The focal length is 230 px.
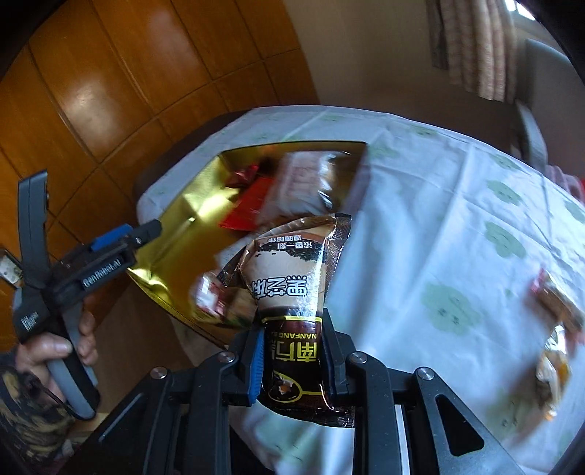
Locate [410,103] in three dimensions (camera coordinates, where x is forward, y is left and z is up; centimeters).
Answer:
(98.5, -72.6, 91.8)

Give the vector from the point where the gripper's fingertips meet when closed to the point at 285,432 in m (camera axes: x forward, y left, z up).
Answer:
(0.016, 0.006, -0.111)

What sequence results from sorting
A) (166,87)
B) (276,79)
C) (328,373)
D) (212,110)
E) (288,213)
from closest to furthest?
(328,373) < (288,213) < (166,87) < (212,110) < (276,79)

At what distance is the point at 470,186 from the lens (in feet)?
0.737

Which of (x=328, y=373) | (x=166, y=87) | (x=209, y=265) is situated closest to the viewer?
(x=328, y=373)

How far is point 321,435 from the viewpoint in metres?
0.134

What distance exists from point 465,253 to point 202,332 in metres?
0.265

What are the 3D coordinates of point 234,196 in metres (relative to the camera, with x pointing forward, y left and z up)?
(0.362, 0.094, 0.099)

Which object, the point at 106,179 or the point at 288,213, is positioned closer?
the point at 288,213

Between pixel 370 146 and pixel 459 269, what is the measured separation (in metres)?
0.252

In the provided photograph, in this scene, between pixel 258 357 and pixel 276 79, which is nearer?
pixel 258 357

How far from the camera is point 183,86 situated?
84.9cm

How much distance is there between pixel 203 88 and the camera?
931 millimetres

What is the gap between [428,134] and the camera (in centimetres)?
31.0

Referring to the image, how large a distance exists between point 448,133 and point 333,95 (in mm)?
1448

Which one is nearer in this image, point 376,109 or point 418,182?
point 418,182

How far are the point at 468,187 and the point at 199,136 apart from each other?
0.851 metres

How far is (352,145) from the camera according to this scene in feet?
0.836

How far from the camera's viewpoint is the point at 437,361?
141mm

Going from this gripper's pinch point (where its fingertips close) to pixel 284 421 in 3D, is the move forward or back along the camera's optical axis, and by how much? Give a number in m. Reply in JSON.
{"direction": "forward", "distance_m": 0.022}

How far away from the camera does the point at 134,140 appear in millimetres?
835

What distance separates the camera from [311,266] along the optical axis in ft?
0.333

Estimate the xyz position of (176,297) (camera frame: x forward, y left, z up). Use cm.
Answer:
(27.1, 15.3, -5.7)

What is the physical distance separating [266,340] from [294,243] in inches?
1.84

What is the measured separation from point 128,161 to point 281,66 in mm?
1167

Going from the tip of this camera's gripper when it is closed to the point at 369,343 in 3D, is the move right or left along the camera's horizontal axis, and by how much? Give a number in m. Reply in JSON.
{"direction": "right", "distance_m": 0.063}

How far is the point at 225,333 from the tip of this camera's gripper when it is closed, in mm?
118
